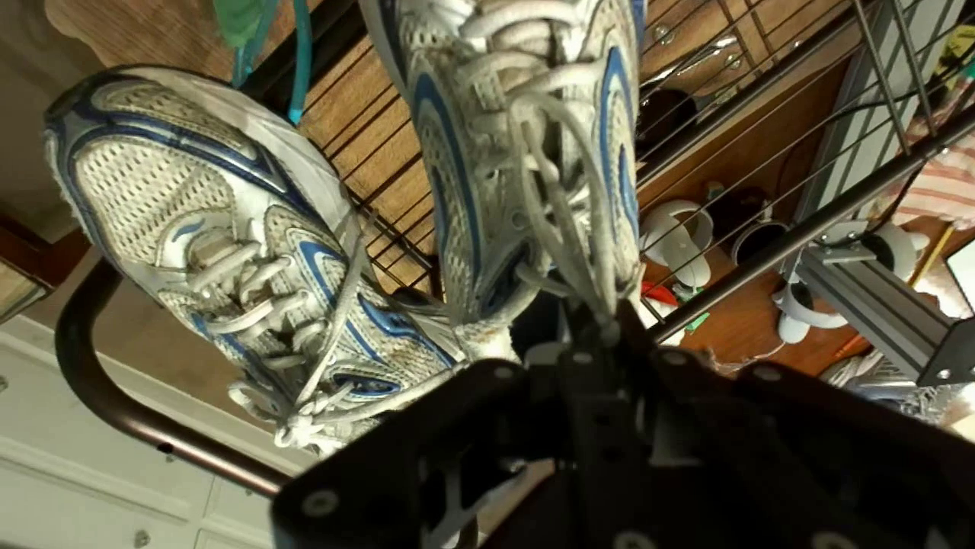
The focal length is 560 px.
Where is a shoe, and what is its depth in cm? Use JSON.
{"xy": [204, 195], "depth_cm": 23.3}
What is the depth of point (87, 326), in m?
0.260
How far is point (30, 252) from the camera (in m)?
1.018
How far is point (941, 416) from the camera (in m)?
0.946
